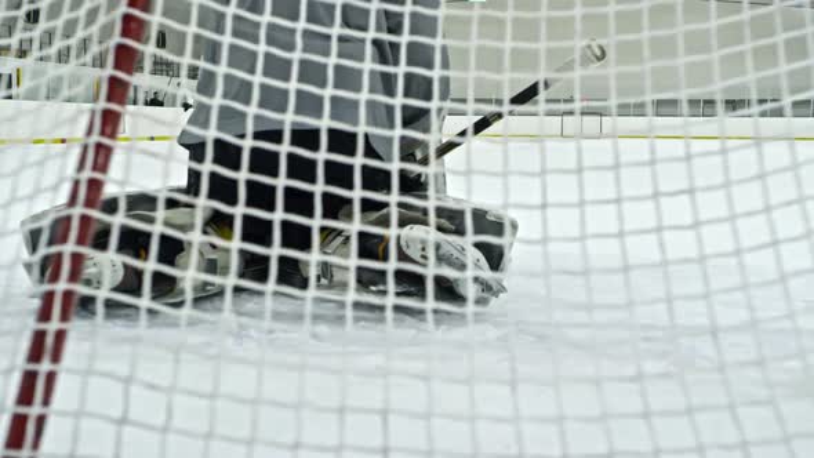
The vector from the goalie skate at column 451, row 260 to the hockey stick shaft at column 522, row 98 has a length of 0.7 m.
From the lens, the goalie skate at column 451, row 260 is about 2.0 m away.
The hockey stick shaft at column 522, row 98 lies at roughly 2.6 m from the camera.
